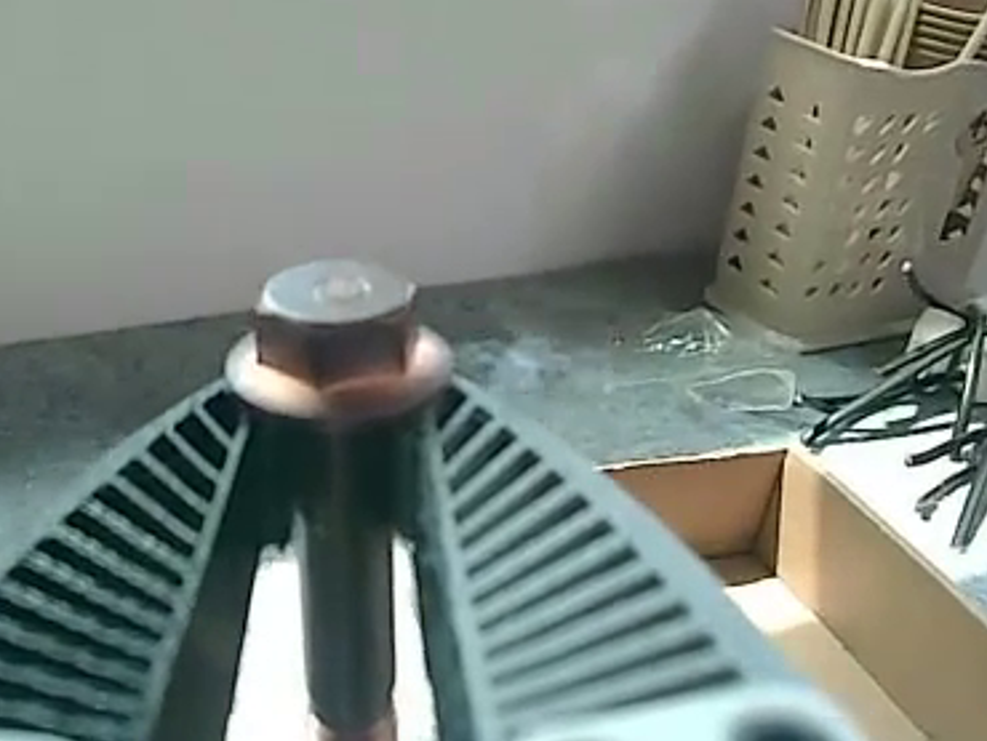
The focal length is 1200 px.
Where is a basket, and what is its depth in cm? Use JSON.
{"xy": [876, 163], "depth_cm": 60.0}
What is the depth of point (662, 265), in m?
0.71
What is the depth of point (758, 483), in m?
0.45
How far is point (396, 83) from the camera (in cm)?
58.4
